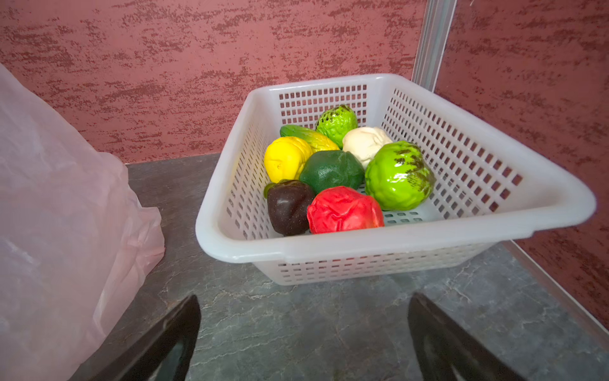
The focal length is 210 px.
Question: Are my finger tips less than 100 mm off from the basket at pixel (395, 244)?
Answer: Yes.

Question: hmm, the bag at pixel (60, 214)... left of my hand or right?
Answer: left

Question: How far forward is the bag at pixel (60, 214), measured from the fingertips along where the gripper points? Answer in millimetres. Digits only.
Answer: 66

